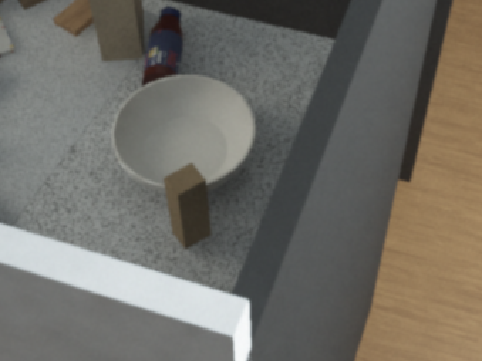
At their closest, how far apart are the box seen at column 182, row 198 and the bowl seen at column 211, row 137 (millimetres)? 11
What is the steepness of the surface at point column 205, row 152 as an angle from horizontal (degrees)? 0
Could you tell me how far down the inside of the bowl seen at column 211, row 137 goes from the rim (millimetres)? 42
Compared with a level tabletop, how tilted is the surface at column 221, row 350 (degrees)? 90
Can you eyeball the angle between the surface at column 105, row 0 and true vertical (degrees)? 0
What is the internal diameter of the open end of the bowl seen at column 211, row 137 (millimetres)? 173
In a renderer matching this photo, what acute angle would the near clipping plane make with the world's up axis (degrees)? 55
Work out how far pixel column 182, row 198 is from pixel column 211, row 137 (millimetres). 189
